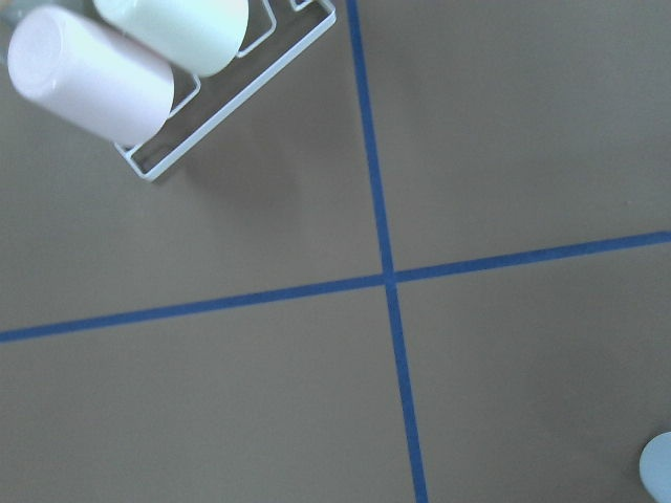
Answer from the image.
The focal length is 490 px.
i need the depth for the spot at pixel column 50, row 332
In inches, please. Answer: around 17.8 in
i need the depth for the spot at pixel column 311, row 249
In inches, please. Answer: around 17.1 in
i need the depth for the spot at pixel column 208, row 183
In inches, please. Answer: around 17.7 in
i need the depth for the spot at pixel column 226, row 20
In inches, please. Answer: around 13.6 in
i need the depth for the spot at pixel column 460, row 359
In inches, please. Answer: around 16.3 in
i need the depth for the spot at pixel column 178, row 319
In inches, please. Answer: around 17.4 in
